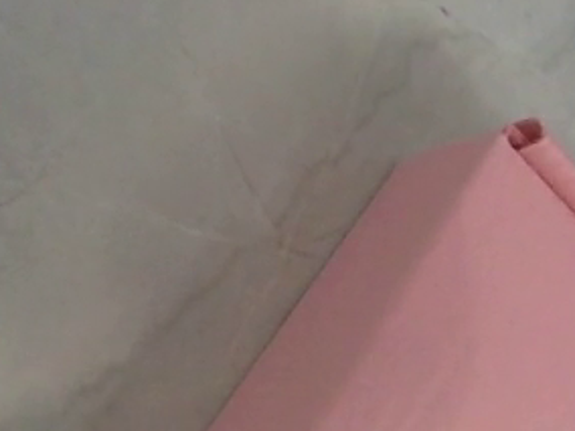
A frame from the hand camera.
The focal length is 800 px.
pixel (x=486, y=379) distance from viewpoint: 13.7cm
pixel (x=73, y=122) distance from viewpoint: 15.2cm
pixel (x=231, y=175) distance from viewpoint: 16.5cm
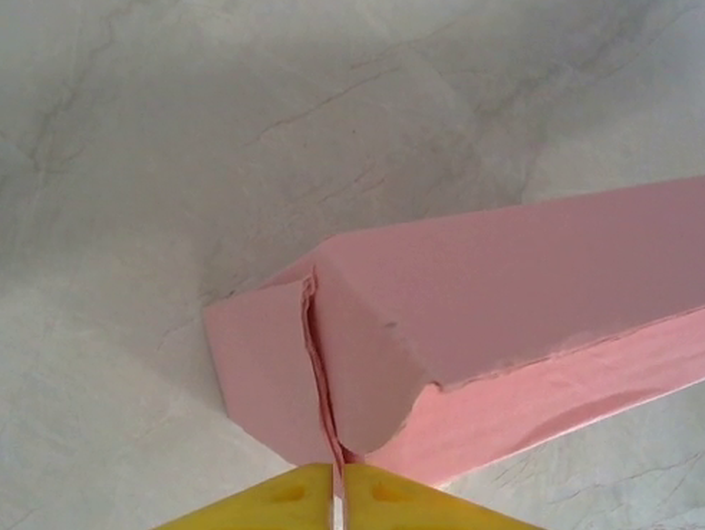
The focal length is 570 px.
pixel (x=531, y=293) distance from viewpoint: 10.2cm
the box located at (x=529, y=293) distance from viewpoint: 10.2cm
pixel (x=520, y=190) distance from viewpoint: 25.1cm
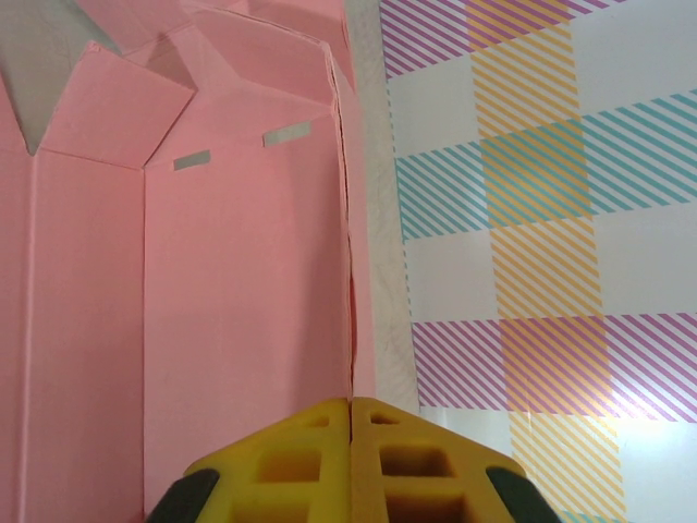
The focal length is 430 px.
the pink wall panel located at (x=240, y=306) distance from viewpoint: 17.2cm
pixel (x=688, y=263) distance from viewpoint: 33.2cm
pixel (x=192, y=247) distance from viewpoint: 18.1cm
